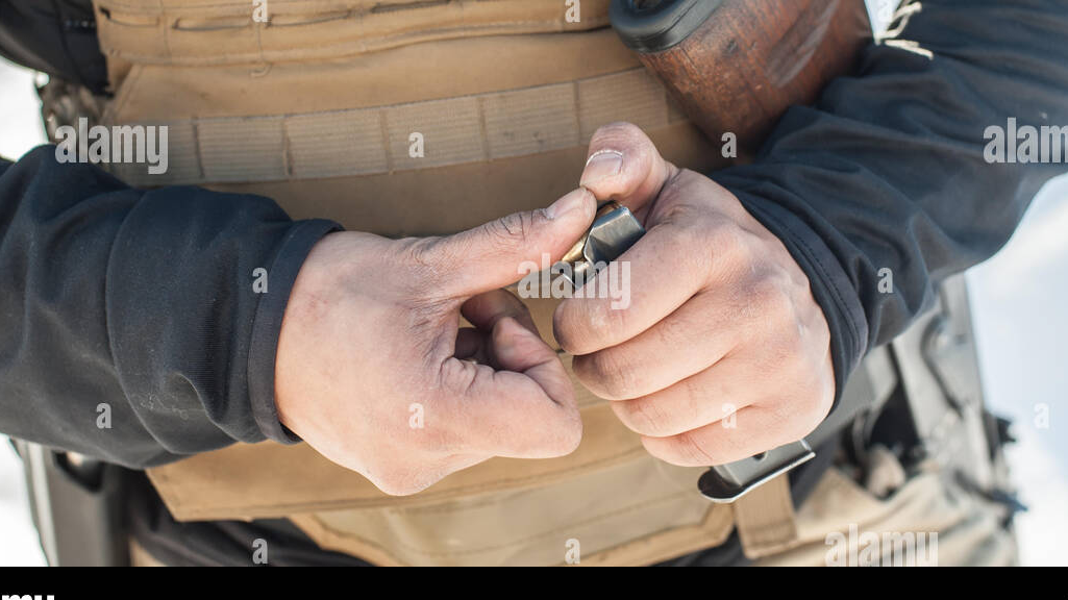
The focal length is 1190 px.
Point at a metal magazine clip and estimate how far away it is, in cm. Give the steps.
Position in the image: (596, 258)
Edge pixels: (591, 226), (762, 483)
Span in pixels = √((762 - 591)² + (483 - 226)²) = 309 px
Physical span ≈ 11.0 cm
Distance = focal length × physical span / span in pixels = 1190 × 11.0 / 309 = 42.4 cm
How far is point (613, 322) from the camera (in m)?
0.413
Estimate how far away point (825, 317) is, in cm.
45.8
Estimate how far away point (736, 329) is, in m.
0.425
